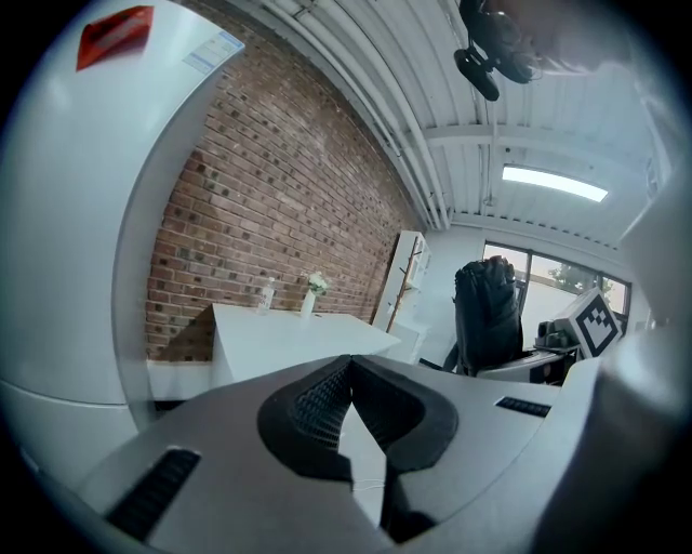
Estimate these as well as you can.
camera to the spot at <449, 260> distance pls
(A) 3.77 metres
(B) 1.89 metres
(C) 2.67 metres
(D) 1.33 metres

(C)

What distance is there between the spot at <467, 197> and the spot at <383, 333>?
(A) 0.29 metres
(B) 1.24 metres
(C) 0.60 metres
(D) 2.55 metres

(D)

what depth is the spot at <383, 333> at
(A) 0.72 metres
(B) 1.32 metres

(B)

